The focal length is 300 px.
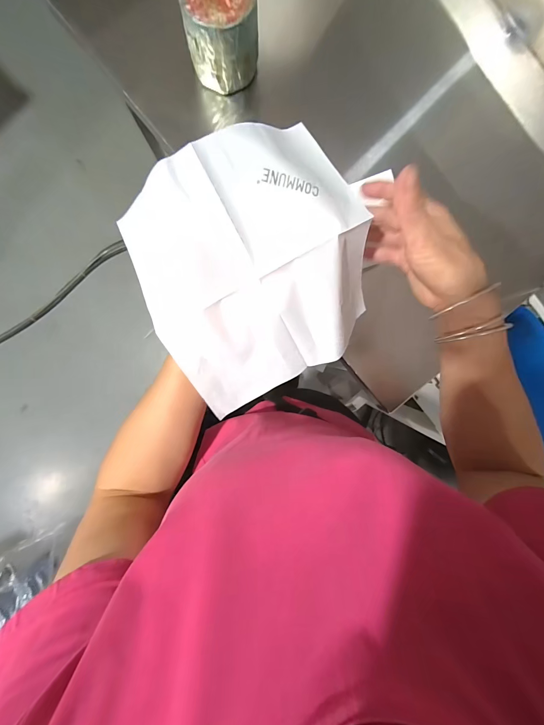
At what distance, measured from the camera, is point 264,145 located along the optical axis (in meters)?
0.241

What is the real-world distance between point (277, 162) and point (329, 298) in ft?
0.395

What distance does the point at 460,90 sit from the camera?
1.464 ft

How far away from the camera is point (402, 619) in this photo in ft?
0.503

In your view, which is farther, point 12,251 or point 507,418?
point 12,251

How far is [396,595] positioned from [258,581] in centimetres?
7.5

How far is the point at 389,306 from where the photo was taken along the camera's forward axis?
0.588 metres

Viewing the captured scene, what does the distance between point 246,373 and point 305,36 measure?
2.006 feet

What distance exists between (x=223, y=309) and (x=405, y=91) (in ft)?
1.824

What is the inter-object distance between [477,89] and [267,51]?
35.4 centimetres

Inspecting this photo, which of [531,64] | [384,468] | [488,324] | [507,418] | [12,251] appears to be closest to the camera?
[384,468]

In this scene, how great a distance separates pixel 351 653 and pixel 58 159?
165.2 cm

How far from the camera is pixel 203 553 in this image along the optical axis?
0.180 metres

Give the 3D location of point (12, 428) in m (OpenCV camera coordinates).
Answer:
(-1.139, 0.290, 1.309)

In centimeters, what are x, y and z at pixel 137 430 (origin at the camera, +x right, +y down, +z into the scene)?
(-13.9, 7.0, 30.8)

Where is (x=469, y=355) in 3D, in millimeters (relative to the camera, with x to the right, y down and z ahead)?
(187, -7, 282)

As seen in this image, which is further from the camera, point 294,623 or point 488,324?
point 488,324

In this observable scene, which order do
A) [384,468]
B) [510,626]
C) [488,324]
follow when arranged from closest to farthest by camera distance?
[510,626], [384,468], [488,324]

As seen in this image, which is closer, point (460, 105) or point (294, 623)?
point (294, 623)

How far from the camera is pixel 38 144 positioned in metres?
1.131

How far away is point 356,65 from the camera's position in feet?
1.708

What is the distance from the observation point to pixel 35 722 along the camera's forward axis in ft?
0.436

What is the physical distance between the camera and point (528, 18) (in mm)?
416
